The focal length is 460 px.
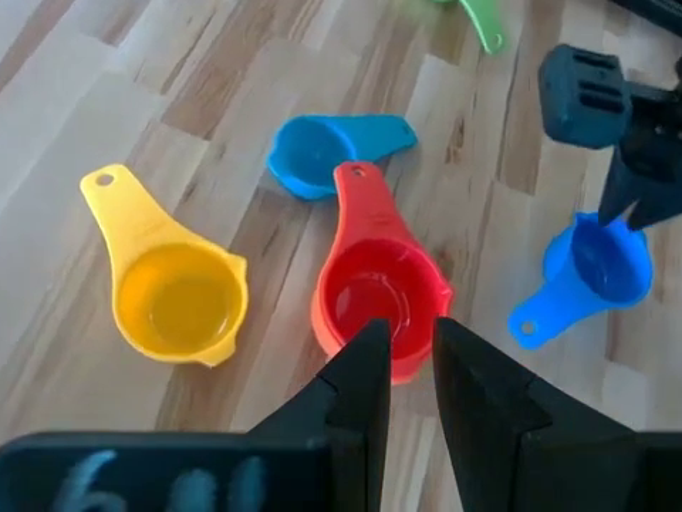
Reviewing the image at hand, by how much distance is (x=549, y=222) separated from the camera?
39.7 centimetres

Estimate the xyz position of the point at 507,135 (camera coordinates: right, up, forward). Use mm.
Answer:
(156, 112, 418)

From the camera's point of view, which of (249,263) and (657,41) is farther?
(657,41)

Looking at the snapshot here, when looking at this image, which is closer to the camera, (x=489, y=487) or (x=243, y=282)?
(x=489, y=487)

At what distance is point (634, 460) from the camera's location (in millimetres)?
36

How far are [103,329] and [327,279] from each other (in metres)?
0.143

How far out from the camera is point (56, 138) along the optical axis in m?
0.324

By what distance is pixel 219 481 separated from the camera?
37 millimetres

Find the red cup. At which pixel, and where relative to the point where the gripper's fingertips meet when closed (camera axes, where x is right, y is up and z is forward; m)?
(378, 296), offset (0.009, -0.008, 0.213)

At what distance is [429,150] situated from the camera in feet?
1.286

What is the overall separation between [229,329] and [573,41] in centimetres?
47.0

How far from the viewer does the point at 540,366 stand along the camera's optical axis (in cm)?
35.0

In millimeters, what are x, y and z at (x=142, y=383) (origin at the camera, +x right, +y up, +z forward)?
(-120, -78, 288)

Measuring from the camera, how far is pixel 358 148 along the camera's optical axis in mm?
344

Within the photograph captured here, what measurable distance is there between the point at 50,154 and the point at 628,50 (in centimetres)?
58.0

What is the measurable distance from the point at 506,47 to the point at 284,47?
227mm

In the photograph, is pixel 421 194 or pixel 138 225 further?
pixel 421 194

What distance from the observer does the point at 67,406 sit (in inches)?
10.84
